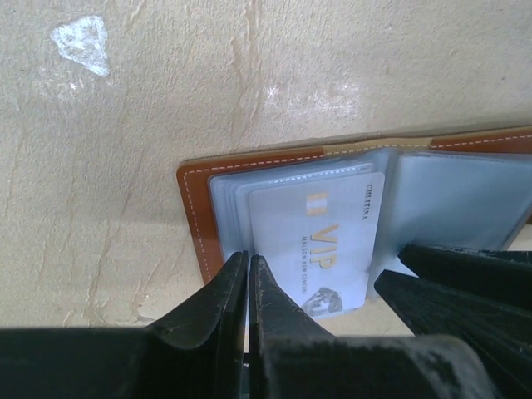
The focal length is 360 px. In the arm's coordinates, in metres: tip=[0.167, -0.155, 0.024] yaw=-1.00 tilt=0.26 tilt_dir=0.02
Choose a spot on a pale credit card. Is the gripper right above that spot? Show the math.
Pale credit card: pixel (315, 216)
Spot straight below the gripper: (244, 230)
Error right in the image ≈ 0.028 m
Error up in the image ≈ 0.016 m
Image right, in the arm's axes = (cos(yaw), sin(yaw)) = (cos(-1.00), sin(-1.00)) = (0.540, -0.841)
Image up, in the arm's axes = (-sin(yaw), cos(yaw)) = (0.841, 0.540)
Move = error right × image right + error up × image up = 0.028 × (0.540, -0.841) + 0.016 × (0.841, 0.540) = (0.029, -0.015) m
Target = tip + move = (0.167, -0.155) + (0.029, -0.015) = (0.196, -0.170) m
Distance to move = √(0.029² + (-0.015)²) = 0.033 m
Lined up (within 0.02 m)? 0.033 ≥ 0.02, so no
